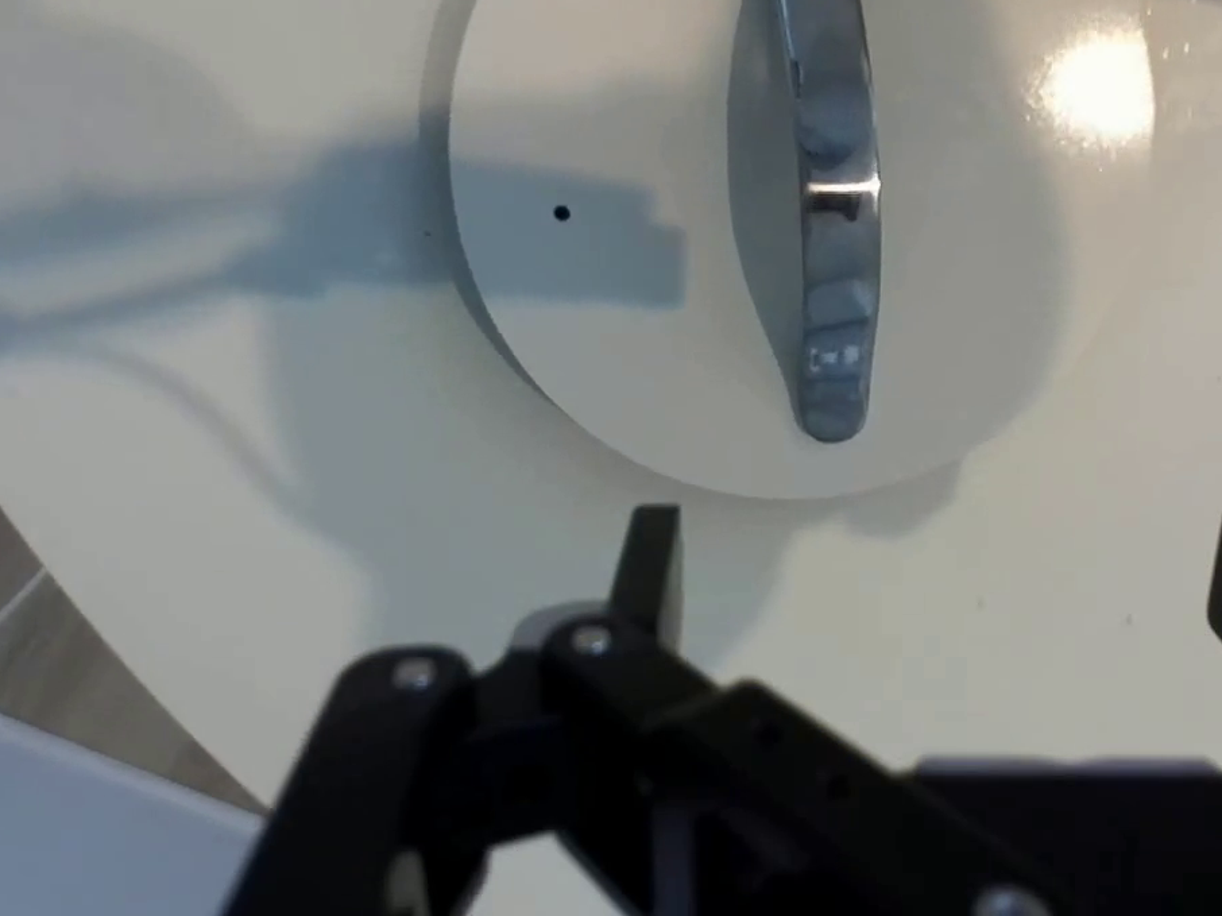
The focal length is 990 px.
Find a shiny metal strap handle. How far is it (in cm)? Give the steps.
Location: (820, 20)
Edge pixels: (802, 193), (880, 188)
Size in the image = sqrt((880 - 802)^2 + (193 - 188)^2) = 78 px
Physical size: about 2.1 cm
Distance = focal length * physical size / size in the image = 990 * 2.1 / 78 = 26.7 cm
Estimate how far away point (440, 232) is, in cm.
29.3
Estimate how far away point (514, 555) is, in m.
0.342
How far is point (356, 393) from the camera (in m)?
0.311
